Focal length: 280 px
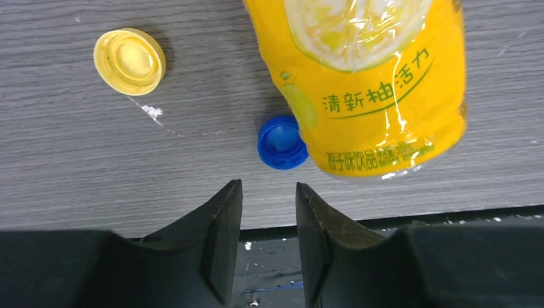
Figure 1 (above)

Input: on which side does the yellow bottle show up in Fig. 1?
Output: right
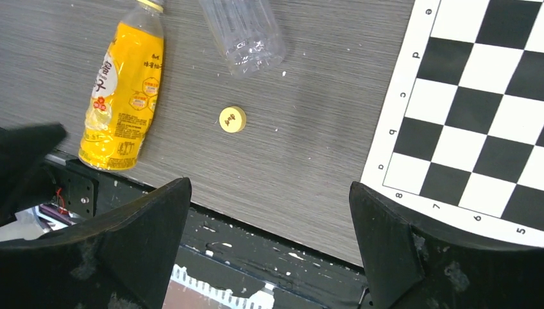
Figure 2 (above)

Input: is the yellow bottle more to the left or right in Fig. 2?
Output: left
